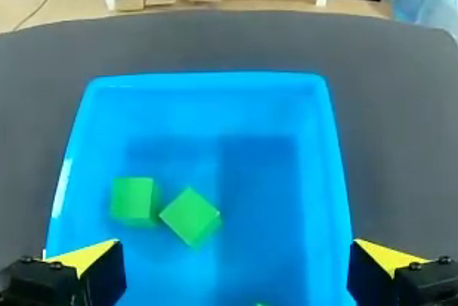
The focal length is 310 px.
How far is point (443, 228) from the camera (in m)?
0.225
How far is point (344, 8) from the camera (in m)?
1.467
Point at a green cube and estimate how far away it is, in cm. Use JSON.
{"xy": [194, 219], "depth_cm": 19.5}
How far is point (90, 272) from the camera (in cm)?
8.9
